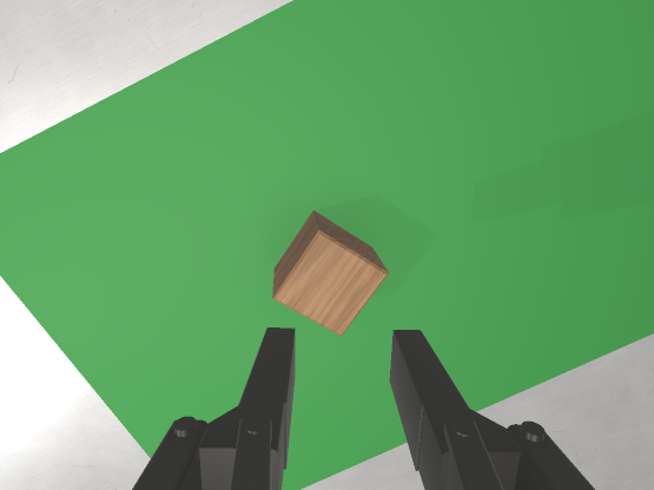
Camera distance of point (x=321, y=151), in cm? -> It's about 24 centimetres away.
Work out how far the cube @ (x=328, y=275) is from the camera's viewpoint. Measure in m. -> It's roughly 0.22 metres from the lens.
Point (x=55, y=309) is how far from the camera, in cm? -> I'd estimate 26 centimetres.
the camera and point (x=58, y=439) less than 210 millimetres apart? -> no
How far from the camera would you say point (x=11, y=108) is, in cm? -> That's 22 centimetres.
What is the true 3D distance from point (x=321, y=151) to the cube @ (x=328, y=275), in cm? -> Roughly 8 centimetres in a straight line.
